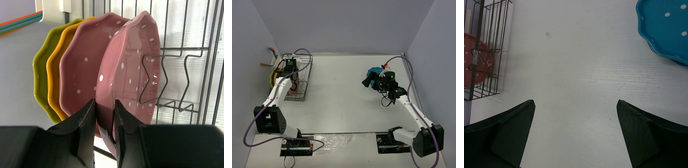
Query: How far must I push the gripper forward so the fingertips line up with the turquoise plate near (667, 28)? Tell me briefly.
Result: Around 13.6 centimeters to go.
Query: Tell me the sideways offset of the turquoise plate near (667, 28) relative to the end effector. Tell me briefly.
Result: 15.3 centimeters right to line up with the turquoise plate near (667, 28).
